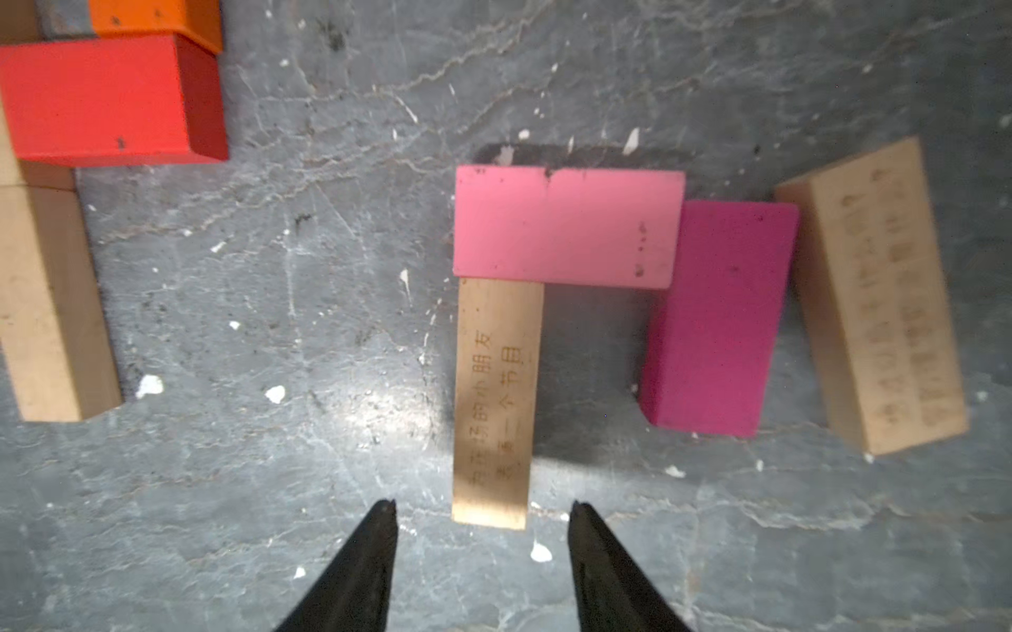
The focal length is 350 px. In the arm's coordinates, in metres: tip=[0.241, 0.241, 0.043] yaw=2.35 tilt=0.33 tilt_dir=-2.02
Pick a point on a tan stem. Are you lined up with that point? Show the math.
Tan stem: at (492, 405)
Going straight down, the gripper lands at: (495, 479)
Offset right in the picture ≈ -0.002 m
Offset up in the picture ≈ 0.023 m
Picture right, in the arm's axes = (cos(yaw), sin(yaw)) = (cos(2.35), sin(2.35)) = (-0.703, 0.711)
Picture up, in the arm's axes = (-sin(yaw), cos(yaw)) = (-0.711, -0.703)
Move = offset right · picture right + offset up · picture up = -0.002 · (-0.703, 0.711) + 0.023 · (-0.711, -0.703) = (-0.015, -0.018) m
Target = tip + move = (0.241, 0.241) + (-0.015, -0.018) = (0.226, 0.223) m
Distance to move = √((-0.015)² + (-0.018)²) = 0.023 m
Lined up (within 0.02 m)? 0.023 ≥ 0.02, so no
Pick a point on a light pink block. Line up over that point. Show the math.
Light pink block: at (567, 228)
Going straight down, the gripper lands at: (495, 479)
Offset right in the picture ≈ 0.019 m
Offset up in the picture ≈ 0.072 m
Picture right, in the arm's axes = (cos(yaw), sin(yaw)) = (cos(2.35), sin(2.35)) = (-0.703, 0.711)
Picture up, in the arm's axes = (-sin(yaw), cos(yaw)) = (-0.711, -0.703)
Move = offset right · picture right + offset up · picture up = 0.019 · (-0.703, 0.711) + 0.072 · (-0.711, -0.703) = (-0.065, -0.037) m
Target = tip + move = (0.241, 0.241) + (-0.065, -0.037) = (0.176, 0.204) m
Distance to move = √((-0.065)² + (-0.037)²) = 0.075 m
Lined up before the move (within 0.02 m)? 0.075 ≥ 0.02, so no
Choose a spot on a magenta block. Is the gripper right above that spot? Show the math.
Magenta block: at (717, 317)
Going straight down, the gripper lands at: (495, 479)
Offset right in the picture ≈ 0.060 m
Offset up in the picture ≈ 0.049 m
Picture right, in the arm's axes = (cos(yaw), sin(yaw)) = (cos(2.35), sin(2.35)) = (-0.703, 0.711)
Picture up, in the arm's axes = (-sin(yaw), cos(yaw)) = (-0.711, -0.703)
Move = offset right · picture right + offset up · picture up = 0.060 · (-0.703, 0.711) + 0.049 · (-0.711, -0.703) = (-0.077, 0.008) m
Target = tip + move = (0.241, 0.241) + (-0.077, 0.008) = (0.164, 0.249) m
Distance to move = √((-0.077)² + 0.008²) = 0.077 m
Lined up (within 0.02 m)? 0.077 ≥ 0.02, so no
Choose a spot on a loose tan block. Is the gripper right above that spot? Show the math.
Loose tan block: at (877, 295)
Going straight down, the gripper lands at: (495, 479)
Offset right in the picture ≈ 0.099 m
Offset up in the picture ≈ 0.055 m
Picture right, in the arm's axes = (cos(yaw), sin(yaw)) = (cos(2.35), sin(2.35)) = (-0.703, 0.711)
Picture up, in the arm's axes = (-sin(yaw), cos(yaw)) = (-0.711, -0.703)
Move = offset right · picture right + offset up · picture up = 0.099 · (-0.703, 0.711) + 0.055 · (-0.711, -0.703) = (-0.109, 0.032) m
Target = tip + move = (0.241, 0.241) + (-0.109, 0.032) = (0.132, 0.273) m
Distance to move = √((-0.109)² + 0.032²) = 0.114 m
Lined up (within 0.02 m)? 0.114 ≥ 0.02, so no
